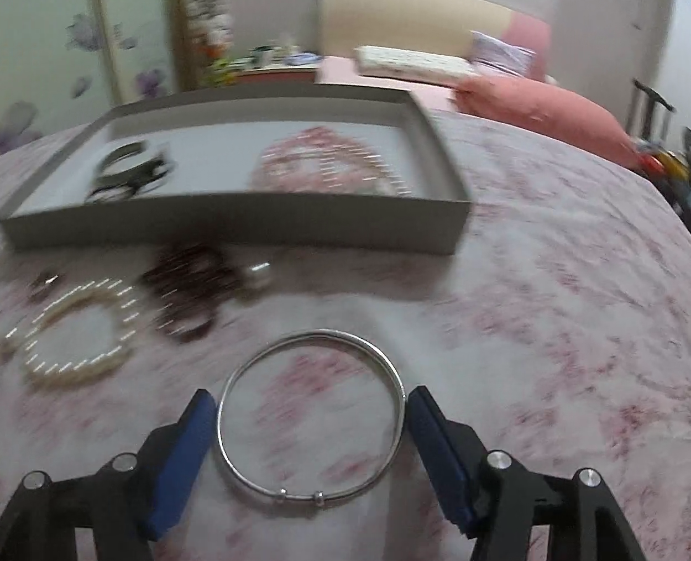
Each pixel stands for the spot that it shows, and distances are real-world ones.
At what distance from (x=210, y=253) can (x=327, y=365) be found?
0.084 m

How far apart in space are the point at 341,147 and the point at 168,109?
0.670ft

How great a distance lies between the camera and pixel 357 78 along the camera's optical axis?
1450 mm

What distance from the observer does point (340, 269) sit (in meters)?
0.167

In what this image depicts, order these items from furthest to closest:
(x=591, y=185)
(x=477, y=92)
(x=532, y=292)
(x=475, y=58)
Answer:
(x=475, y=58)
(x=477, y=92)
(x=591, y=185)
(x=532, y=292)

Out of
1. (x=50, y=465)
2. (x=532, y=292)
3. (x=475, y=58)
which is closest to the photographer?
(x=50, y=465)

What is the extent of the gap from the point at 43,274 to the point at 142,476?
178 millimetres

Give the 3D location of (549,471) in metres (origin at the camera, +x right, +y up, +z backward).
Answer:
(0.084, -0.072, -0.101)

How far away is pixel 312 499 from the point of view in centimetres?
9.4

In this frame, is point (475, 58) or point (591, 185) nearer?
point (591, 185)

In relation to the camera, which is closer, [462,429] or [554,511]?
[554,511]

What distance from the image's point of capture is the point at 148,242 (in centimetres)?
17.0

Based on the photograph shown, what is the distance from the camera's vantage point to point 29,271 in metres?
0.154

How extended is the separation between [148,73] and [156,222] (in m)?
1.860

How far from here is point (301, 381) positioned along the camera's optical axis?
125 mm

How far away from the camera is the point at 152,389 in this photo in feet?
0.378

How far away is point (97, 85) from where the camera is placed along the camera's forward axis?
988 millimetres

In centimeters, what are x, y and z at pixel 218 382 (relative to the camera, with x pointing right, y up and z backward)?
(-4.9, -3.9, -12.1)

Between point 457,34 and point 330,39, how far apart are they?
774mm

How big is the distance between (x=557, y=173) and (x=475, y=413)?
0.926 feet

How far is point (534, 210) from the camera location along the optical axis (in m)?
0.224

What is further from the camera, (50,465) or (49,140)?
(49,140)

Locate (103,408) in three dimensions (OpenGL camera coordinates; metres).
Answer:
(-0.099, -0.051, -0.106)
